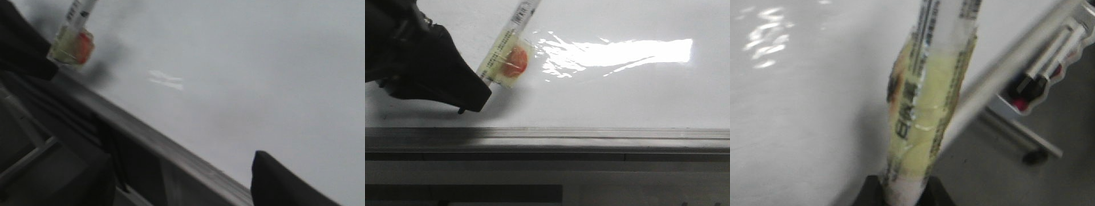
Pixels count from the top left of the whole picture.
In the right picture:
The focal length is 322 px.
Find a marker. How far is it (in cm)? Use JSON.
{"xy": [929, 95], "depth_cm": 8.2}
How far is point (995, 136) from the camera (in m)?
1.104
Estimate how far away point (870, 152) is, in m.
0.149
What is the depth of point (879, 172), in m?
0.154
